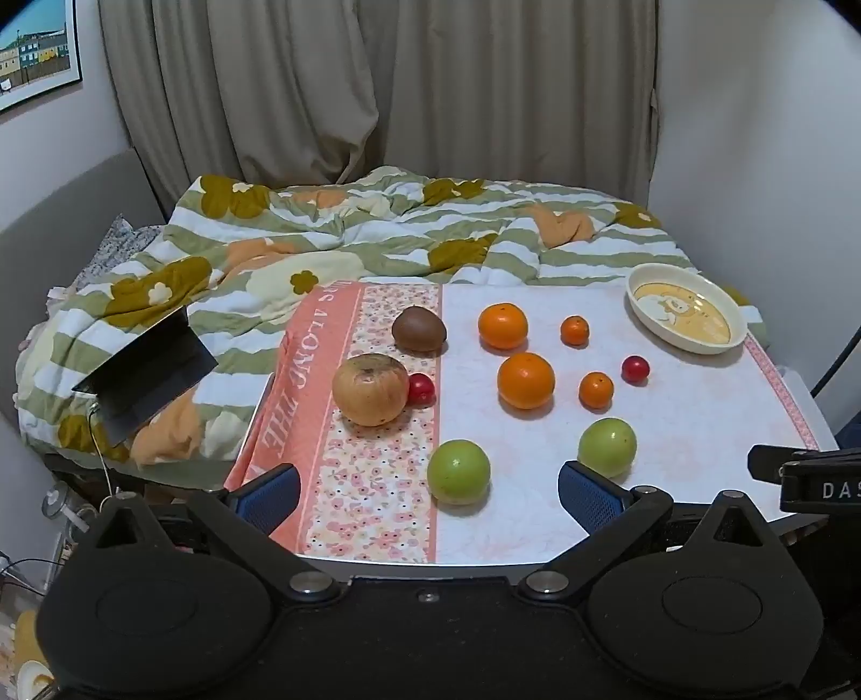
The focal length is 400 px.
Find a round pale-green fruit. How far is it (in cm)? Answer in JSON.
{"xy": [458, 467], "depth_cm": 30.2}
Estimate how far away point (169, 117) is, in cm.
110.6
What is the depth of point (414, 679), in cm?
4.1
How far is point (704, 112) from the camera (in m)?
0.850
